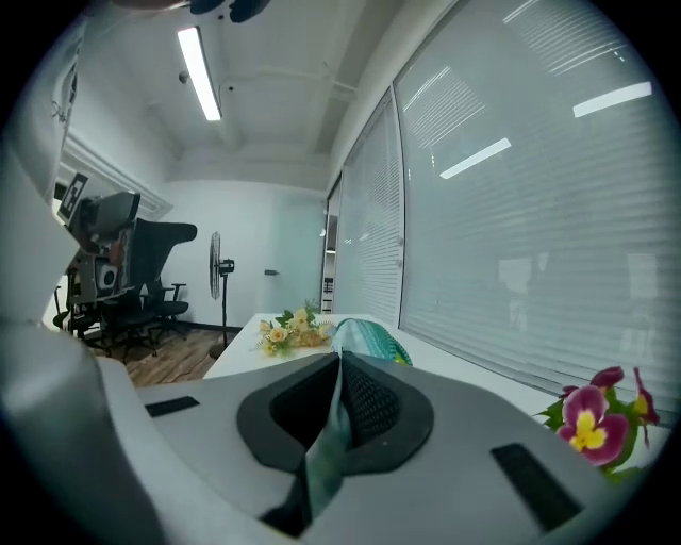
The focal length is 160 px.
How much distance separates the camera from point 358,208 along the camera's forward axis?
4.160ft

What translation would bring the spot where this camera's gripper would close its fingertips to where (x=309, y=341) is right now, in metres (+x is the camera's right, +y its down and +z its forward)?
(-0.084, 0.136, 0.319)

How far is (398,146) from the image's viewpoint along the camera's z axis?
2.293 ft

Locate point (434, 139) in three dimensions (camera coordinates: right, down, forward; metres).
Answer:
(0.369, -0.531, 0.478)

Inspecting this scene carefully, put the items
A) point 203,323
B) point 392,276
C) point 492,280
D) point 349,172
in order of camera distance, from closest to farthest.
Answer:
point 492,280 → point 392,276 → point 349,172 → point 203,323

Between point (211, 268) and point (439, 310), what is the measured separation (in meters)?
2.101

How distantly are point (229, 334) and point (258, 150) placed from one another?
3212 millimetres

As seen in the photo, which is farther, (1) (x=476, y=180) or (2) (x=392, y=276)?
(2) (x=392, y=276)

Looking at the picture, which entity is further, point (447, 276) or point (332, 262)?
point (332, 262)

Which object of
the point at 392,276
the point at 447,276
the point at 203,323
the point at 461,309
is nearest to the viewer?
the point at 461,309

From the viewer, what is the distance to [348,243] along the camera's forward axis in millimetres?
1427

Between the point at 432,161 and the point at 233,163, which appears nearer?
the point at 432,161

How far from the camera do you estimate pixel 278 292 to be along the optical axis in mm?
2399

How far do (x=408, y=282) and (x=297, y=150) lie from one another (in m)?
3.255

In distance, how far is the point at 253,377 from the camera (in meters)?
0.065

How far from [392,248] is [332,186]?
1933 millimetres

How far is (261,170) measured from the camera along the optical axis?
2372 millimetres

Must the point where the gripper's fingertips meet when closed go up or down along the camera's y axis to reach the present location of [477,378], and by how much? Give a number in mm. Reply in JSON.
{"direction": "down", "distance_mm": 177}

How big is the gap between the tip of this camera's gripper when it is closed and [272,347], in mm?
328

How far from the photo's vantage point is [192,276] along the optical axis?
2012mm

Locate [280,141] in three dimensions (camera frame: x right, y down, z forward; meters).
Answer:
(-1.156, -2.498, 2.426)

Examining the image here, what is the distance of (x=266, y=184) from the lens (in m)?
2.393

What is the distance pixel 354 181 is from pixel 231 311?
8.057ft

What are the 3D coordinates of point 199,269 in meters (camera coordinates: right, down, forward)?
(-2.239, -0.056, 2.054)

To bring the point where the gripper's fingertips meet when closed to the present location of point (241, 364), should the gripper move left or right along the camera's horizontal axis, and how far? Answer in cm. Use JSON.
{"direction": "left", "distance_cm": 21.0}

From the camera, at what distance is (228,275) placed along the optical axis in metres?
2.179

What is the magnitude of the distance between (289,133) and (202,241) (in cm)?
237.6
